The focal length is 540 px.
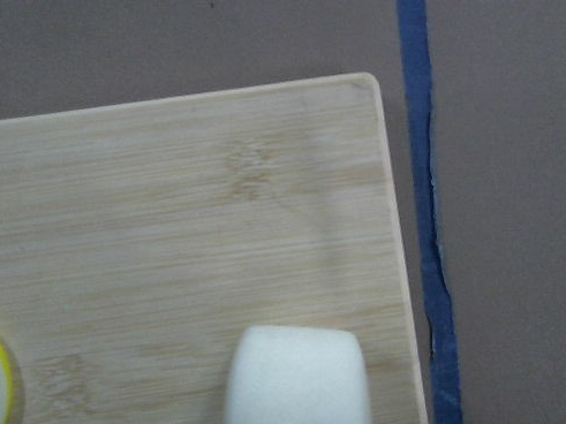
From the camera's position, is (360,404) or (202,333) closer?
(360,404)

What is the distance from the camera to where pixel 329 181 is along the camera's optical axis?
0.159 metres

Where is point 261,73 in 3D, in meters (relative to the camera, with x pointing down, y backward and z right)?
(-0.046, -0.177, -0.007)

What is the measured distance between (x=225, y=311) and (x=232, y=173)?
4.1 centimetres

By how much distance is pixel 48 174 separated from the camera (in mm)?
163

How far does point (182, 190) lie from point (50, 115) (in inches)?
1.79

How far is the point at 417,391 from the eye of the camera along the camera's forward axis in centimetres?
15.9

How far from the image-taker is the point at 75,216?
16.2 cm

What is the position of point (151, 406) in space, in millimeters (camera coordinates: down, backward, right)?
(57, -162, -38)

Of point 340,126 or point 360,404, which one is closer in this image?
point 360,404

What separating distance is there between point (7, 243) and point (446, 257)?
0.442ft

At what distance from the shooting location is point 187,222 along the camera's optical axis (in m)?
0.161

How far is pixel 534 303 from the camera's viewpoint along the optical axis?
0.565 ft

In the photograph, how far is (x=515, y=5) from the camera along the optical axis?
17.3 centimetres

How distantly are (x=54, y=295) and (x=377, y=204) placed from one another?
0.099 metres

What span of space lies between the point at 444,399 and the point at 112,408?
10.3 centimetres

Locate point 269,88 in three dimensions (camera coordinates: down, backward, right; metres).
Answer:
(-0.037, -0.160, -0.004)

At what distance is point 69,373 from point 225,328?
0.047 meters

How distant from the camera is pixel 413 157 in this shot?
174 mm

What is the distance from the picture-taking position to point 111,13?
7.02 inches

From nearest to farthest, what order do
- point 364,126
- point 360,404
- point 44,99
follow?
point 360,404, point 364,126, point 44,99

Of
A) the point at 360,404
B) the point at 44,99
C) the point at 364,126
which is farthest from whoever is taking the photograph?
the point at 44,99
